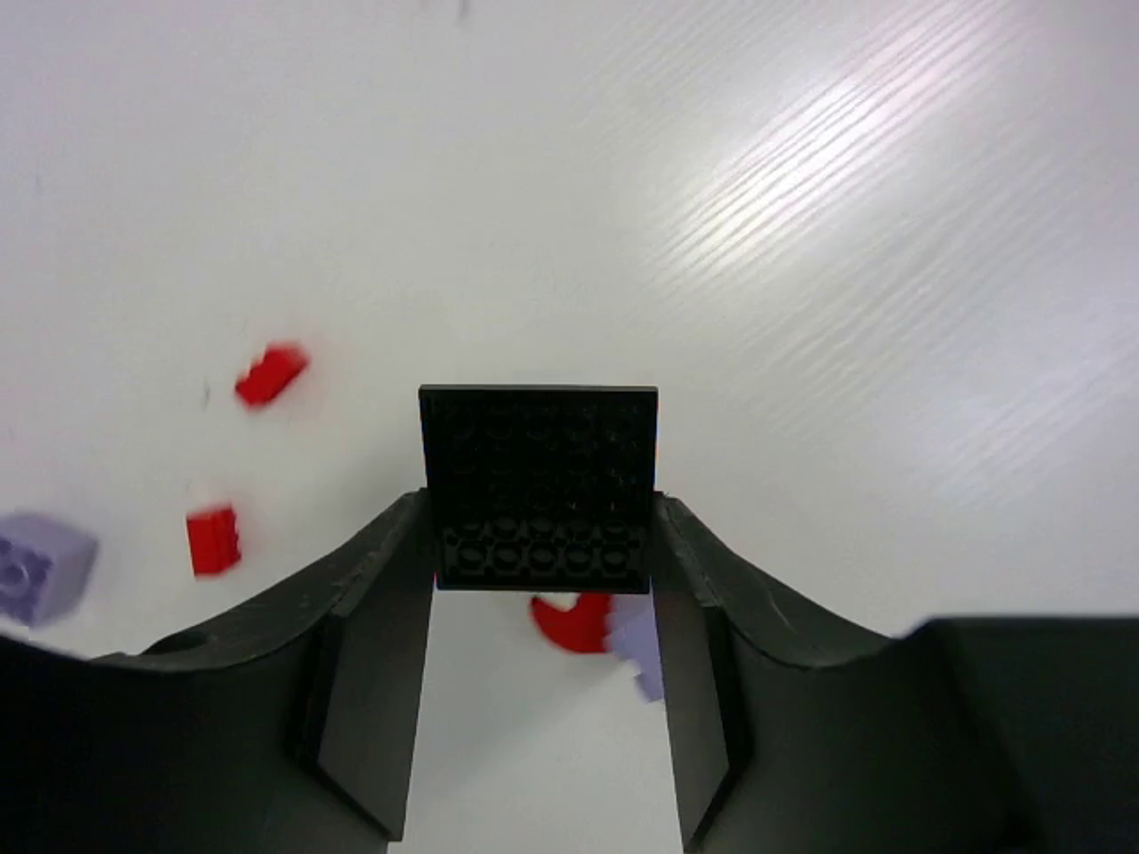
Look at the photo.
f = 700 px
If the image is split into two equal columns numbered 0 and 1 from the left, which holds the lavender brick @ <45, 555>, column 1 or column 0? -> column 0
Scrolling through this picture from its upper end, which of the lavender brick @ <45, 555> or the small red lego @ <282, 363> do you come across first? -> the small red lego
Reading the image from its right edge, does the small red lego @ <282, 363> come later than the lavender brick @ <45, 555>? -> no
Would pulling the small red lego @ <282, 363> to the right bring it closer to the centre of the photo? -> yes
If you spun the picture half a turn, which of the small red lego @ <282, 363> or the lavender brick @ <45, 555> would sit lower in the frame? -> the small red lego
